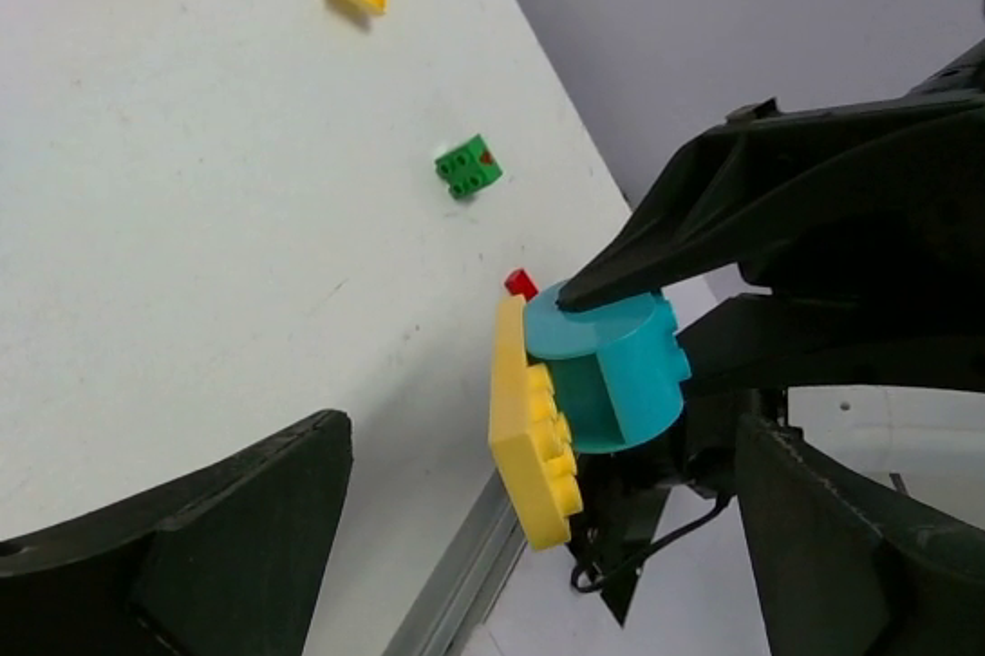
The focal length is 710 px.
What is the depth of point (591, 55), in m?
0.679
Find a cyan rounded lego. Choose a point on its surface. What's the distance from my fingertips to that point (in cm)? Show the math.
Where the fingertips would meet: pixel (539, 426), depth ≈ 14.9 cm
Cyan rounded lego: pixel (617, 362), depth ≈ 18.8 cm
Forward = object depth - fingertip depth = 18.8 - 14.9 = 3.9 cm
Right of the fingertips ≈ 1.9 cm
Down from the fingertips ≈ -1.3 cm
Distance = √(forward² + right² + down²) = √(3.9² + 1.9² + (-1.3)²) = 4.5 cm
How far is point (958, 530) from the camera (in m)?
0.086
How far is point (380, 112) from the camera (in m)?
0.456
